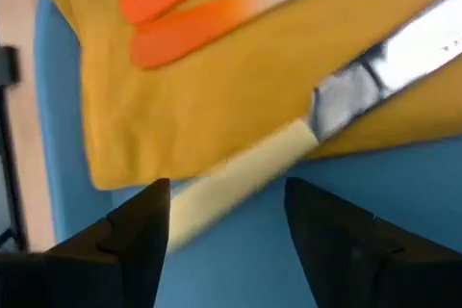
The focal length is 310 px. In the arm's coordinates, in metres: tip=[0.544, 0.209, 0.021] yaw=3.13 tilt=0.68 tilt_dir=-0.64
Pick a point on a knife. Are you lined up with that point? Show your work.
Knife: pixel (408, 48)
Spot straight below the gripper: (226, 189)
Offset right in the image ≈ 0.054 m
Offset up in the image ≈ 0.042 m
Image right, in the arm's axes = (cos(yaw), sin(yaw)) = (cos(3.13), sin(3.13)) = (-1.000, 0.012)
Image up, in the arm's axes = (-sin(yaw), cos(yaw)) = (-0.012, -1.000)
Move = offset right × image right + offset up × image up = 0.054 × (-1.000, 0.012) + 0.042 × (-0.012, -1.000) = (-0.055, -0.041) m
New position = tip + move = (0.544, 0.209) + (-0.055, -0.041) = (0.489, 0.168) m
Distance to move = √((-0.055)² + (-0.041)²) = 0.069 m
Lined up (within 0.02 m)? 0.069 ≥ 0.02, so no
